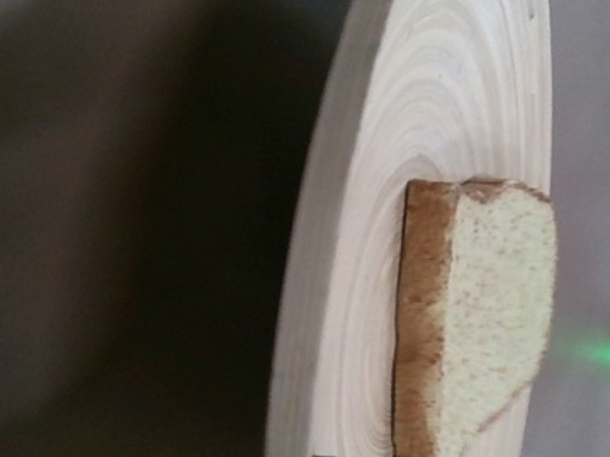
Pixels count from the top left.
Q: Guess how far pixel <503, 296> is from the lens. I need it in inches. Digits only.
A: 10.1
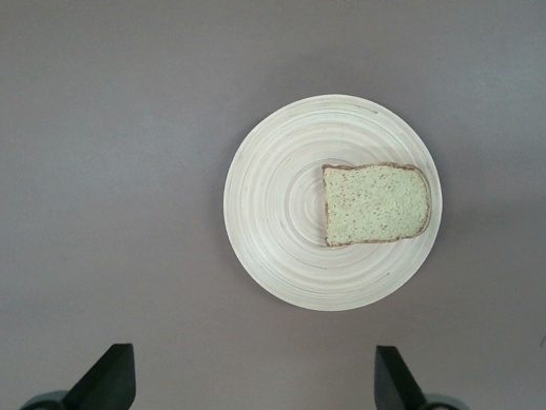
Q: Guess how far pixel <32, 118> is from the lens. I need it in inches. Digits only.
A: 24.1
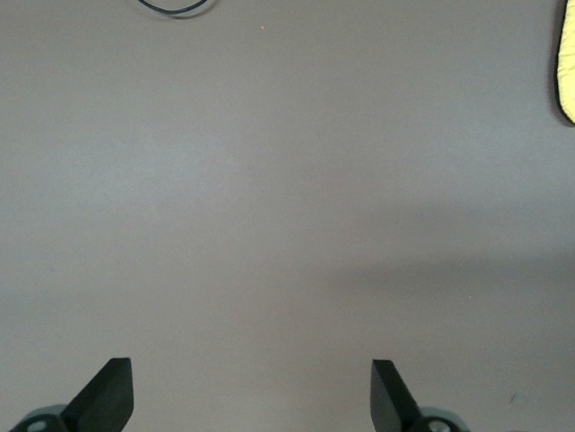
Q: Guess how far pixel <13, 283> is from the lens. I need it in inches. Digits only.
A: 24.5
